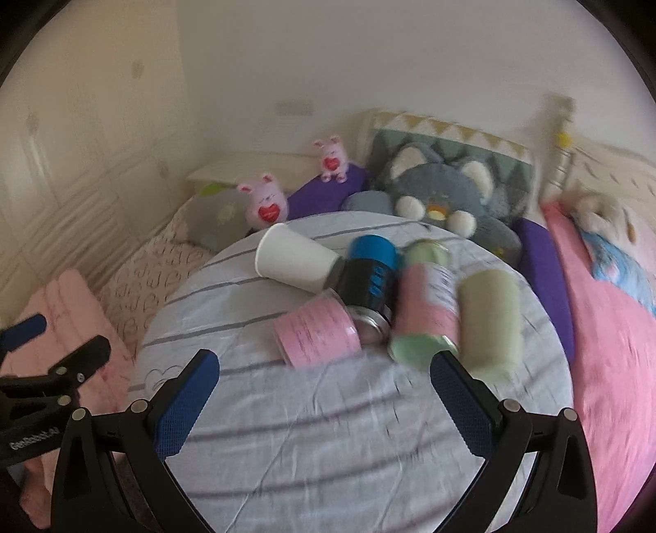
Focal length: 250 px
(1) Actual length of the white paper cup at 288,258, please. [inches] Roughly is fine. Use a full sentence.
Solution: The longest measurement of the white paper cup at 288,258 is around 3 in.
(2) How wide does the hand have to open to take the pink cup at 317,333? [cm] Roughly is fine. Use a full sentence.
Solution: The true width of the pink cup at 317,333 is 7 cm.
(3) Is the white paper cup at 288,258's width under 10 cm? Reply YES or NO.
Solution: YES
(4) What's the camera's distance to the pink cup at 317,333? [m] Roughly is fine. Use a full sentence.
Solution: The pink cup at 317,333 is at a depth of 0.22 m.
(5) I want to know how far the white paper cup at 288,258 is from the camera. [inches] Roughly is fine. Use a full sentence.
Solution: Relative to the camera, the white paper cup at 288,258 sits at a depth of 11 in.
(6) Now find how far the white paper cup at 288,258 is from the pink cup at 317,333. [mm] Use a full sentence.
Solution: Measured point to point, the pink cup at 317,333 and the white paper cup at 288,258 are 104 mm apart.
